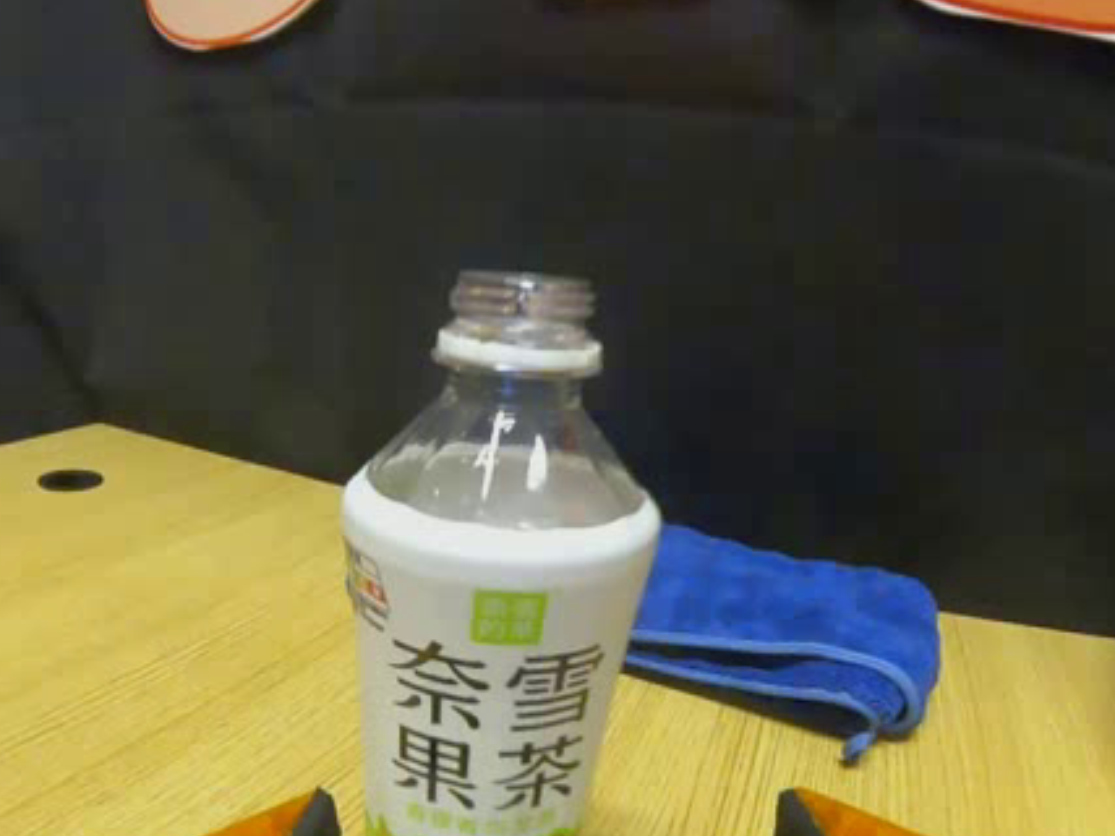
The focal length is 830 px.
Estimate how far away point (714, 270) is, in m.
0.357
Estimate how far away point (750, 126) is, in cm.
32.6
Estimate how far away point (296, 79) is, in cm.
42.5
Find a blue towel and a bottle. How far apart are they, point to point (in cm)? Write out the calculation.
Blue towel: pixel (758, 623), depth ≈ 29.7 cm
Bottle: pixel (502, 518), depth ≈ 11.2 cm
Offset across the image ≈ 10.5 cm
Depth offset = 29.7 − 11.2 = 18.5 cm
Distance = √(offset across the image² + depth offset²) = √(10.5² + 18.5²) = 21.3 cm
